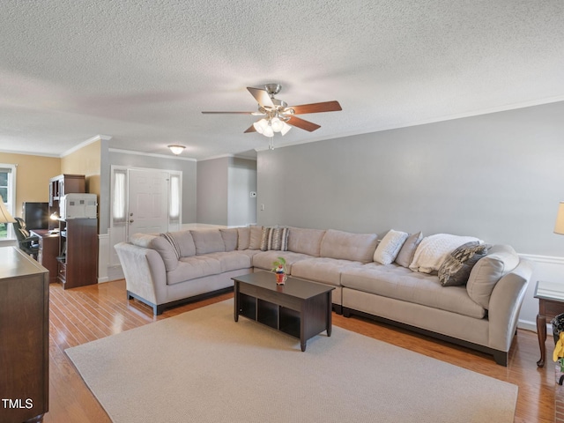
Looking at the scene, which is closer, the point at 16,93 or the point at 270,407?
the point at 270,407

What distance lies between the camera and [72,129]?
15.4ft

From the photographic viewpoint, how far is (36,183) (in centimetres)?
694

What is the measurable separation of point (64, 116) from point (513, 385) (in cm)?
558

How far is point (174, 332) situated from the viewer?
123 inches

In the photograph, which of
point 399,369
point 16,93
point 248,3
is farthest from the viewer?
point 16,93

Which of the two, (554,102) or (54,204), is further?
(54,204)

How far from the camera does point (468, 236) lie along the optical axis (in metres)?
3.71

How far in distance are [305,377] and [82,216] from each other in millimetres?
4463

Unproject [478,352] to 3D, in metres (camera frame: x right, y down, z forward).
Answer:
(1.86, 1.34, 2.83)

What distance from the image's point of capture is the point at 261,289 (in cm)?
319

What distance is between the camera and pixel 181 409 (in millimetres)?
1963

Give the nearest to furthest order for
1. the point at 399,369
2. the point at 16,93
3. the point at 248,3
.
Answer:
the point at 248,3
the point at 399,369
the point at 16,93

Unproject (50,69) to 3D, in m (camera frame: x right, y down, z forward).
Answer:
(-1.97, -1.21, 2.54)

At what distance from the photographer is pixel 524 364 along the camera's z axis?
8.61ft

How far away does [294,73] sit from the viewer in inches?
103

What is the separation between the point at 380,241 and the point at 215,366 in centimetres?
289

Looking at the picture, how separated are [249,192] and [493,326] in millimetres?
5916

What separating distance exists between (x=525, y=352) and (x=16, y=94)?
5709 millimetres

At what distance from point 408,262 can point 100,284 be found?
489 cm

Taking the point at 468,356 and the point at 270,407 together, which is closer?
the point at 270,407

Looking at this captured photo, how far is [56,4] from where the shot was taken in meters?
1.72

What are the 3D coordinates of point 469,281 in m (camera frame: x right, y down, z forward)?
(1.79, 0.67, 2.85)
